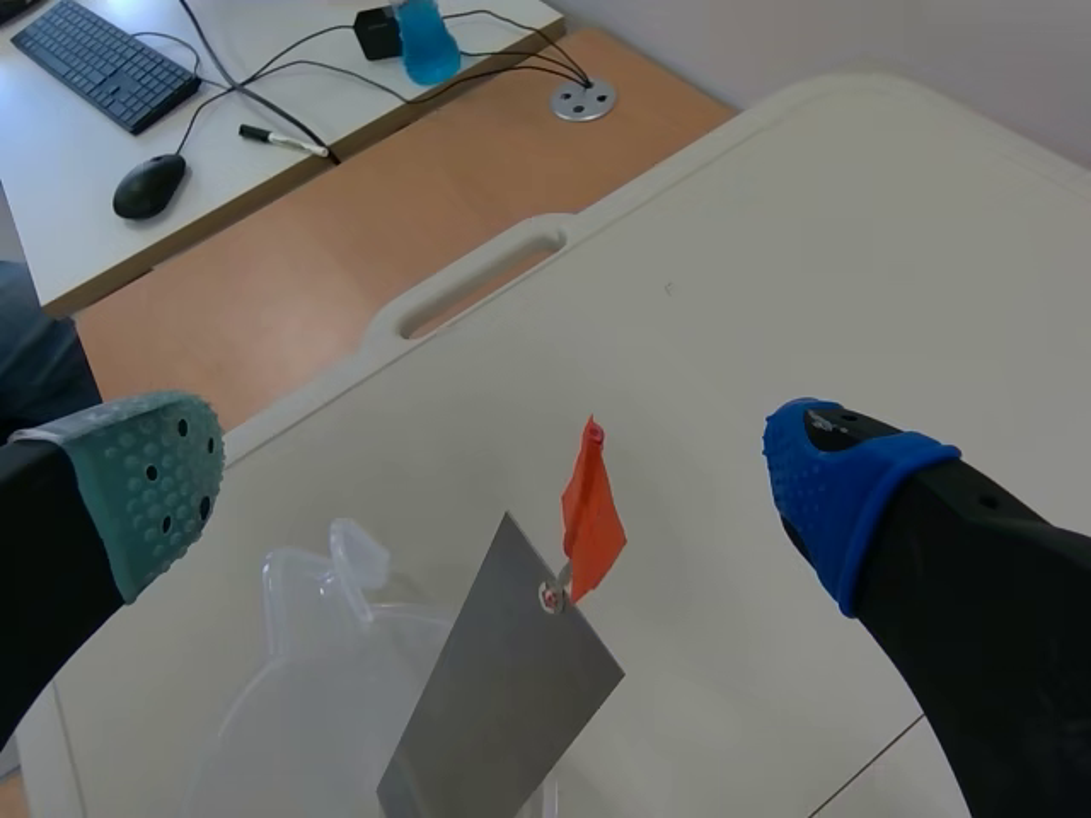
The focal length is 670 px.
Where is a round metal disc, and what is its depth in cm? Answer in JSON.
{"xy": [577, 103], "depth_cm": 75.9}
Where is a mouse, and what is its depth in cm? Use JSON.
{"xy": [145, 191], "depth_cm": 75.4}
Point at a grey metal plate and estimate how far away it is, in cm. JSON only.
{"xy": [524, 673], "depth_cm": 14.9}
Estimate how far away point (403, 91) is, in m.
0.808
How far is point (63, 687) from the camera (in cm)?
27.3
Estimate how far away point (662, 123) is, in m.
0.721
